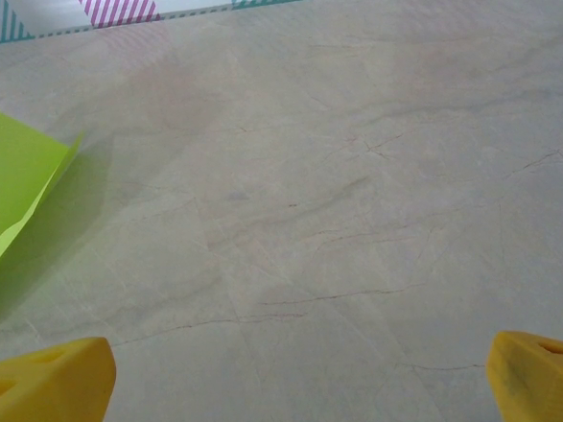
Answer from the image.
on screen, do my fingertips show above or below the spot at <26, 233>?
below

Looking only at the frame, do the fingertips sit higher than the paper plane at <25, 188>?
no

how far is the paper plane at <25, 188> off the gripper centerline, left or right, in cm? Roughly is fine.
17 cm left

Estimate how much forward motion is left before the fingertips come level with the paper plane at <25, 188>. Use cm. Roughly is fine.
15 cm

